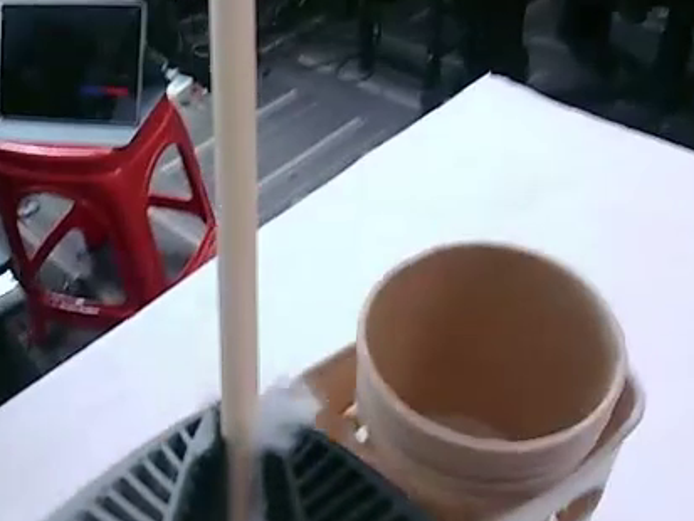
**Question:** Is the single wooden chopstick located at [232, 131] more than 5cm from where the picture was taken?
**Answer:** Yes

**Question:** Determine whether point [629, 234] is positioned farther from the camera than the red stool located at [99, 195].
**Answer:** No

**Question:** Point [437, 125] and point [234, 190]: which of them is farther from the lens?
**Answer:** Probably point [437, 125].

**Question:** In this picture, how far from the camera is point [604, 180] (cm)?
**Answer:** The depth is 55.9cm.

**Question:** From this vantage point, how far off is point [86, 222] (cm)?
**Answer:** Depth: 147.3cm.

**Question:** How long would a straight line from point [629, 234] to the red stool located at [99, 195] be (cm)?
**Answer:** Around 85.9cm, point to point.

